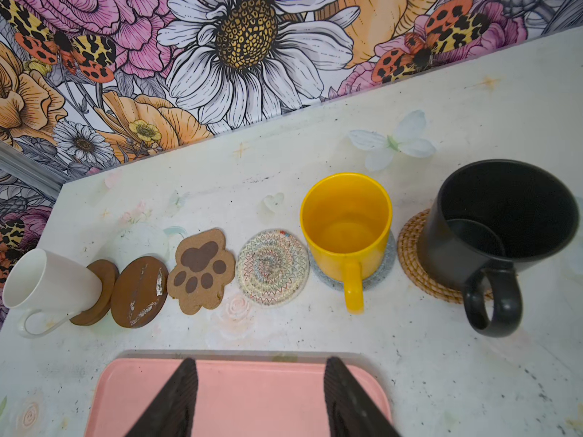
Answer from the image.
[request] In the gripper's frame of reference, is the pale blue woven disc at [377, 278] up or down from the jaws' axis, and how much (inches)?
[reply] down 3.4
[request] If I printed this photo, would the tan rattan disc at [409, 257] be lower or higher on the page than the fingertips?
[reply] higher
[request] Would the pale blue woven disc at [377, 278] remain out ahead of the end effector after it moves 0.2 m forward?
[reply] no
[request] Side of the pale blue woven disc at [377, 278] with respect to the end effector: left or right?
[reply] right
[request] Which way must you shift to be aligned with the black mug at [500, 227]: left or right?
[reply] right
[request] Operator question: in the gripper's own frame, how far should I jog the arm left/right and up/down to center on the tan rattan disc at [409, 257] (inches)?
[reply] right 6.9; down 2.5
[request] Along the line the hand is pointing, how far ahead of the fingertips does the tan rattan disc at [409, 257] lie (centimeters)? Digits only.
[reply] 17.5
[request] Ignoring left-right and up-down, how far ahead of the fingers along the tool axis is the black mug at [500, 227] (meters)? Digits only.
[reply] 0.151
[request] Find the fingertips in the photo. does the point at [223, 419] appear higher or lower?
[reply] lower
